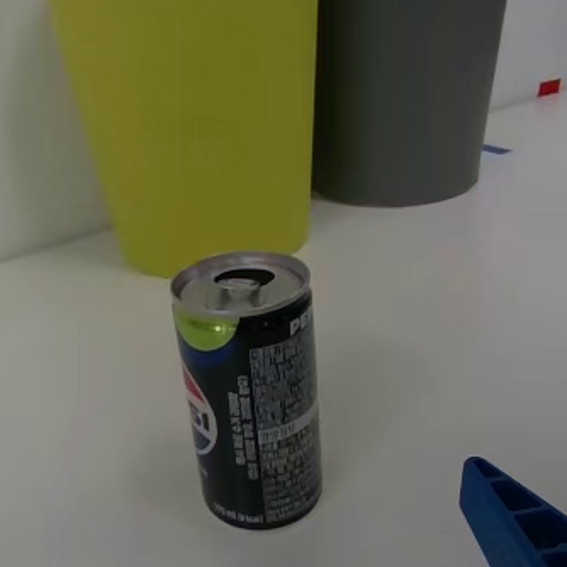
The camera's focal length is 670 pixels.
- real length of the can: 4.4 inches
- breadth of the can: 1.9 inches
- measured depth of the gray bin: 20.3 inches
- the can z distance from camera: 9.2 inches
